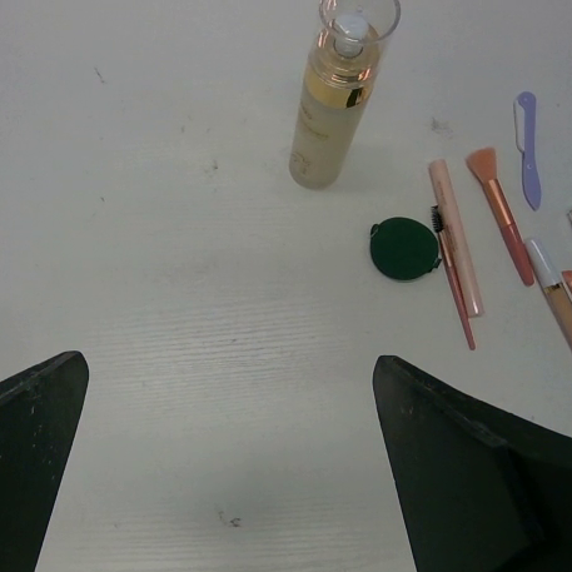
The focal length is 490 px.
Toward the dark green round disc in the image: is the bottle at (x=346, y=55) moved up or down? Return JSON.
Answer:
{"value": "down"}
To place the dark green round disc at the horizontal centre of the image, should we move it left or right? Return JSON.
Answer:
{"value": "left"}
Gripper to the right of the bottle? Return JSON.
Answer:
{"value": false}
Is the bottle at a larger or smaller distance from the camera than the dark green round disc? Say farther or closer. Return JSON.
Answer:
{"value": "closer"}
